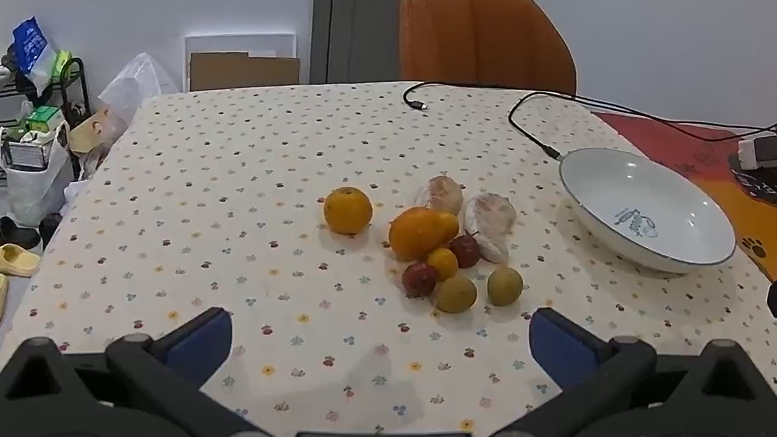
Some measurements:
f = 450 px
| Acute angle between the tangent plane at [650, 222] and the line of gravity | 88 deg |
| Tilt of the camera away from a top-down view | 55 deg |
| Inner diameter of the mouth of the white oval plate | 20 centimeters |
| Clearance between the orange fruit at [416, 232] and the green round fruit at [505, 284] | 5 centimeters |
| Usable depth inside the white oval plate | 3 centimeters |
